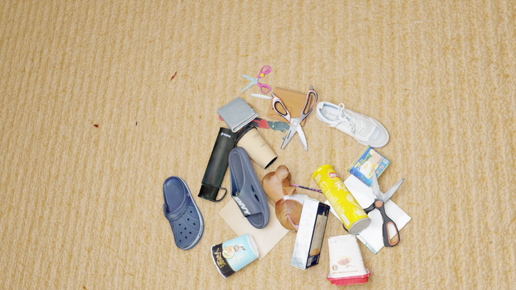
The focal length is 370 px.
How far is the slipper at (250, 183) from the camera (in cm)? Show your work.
Edges: (230, 152), (263, 228)
Physical size across the line of sight: about 25.7 cm
Size in the image = sqrt((263 - 230)^2 + (228 - 152)^2) = 83 px
Distance = focal length * physical size / size in the image = 370 * 25.7 / 83 = 114.6 cm
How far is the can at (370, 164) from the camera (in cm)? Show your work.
Edges: (379, 153), (358, 179)
Physical size across the line of sight: about 9.9 cm
Size in the image = sqrt((379 - 358)^2 + (179 - 153)^2) = 33 px
Distance = focal length * physical size / size in the image = 370 * 9.9 / 33 = 111.0 cm
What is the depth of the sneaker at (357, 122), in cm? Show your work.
Edges: (316, 105), (388, 141)
Physical size across the line of sight: about 24.6 cm
Size in the image = sqrt((388 - 316)^2 + (141 - 105)^2) = 80 px
Distance = focal length * physical size / size in the image = 370 * 24.6 / 80 = 113.8 cm
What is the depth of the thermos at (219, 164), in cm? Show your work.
Edges: (230, 130), (210, 201)
Physical size across the line of sight: about 24.6 cm
Size in the image = sqrt((230 - 210)^2 + (201 - 130)^2) = 74 px
Distance = focal length * physical size / size in the image = 370 * 24.6 / 74 = 123.0 cm
